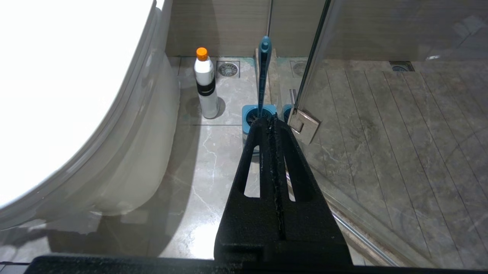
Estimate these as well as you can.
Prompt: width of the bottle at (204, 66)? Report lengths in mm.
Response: Something like 53 mm.

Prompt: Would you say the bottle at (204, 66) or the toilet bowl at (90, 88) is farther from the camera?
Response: The bottle is further.

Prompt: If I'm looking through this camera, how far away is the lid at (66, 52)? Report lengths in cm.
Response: 43.6 cm or so.

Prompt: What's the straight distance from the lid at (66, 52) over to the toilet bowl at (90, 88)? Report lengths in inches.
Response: My estimate is 4.7 in.

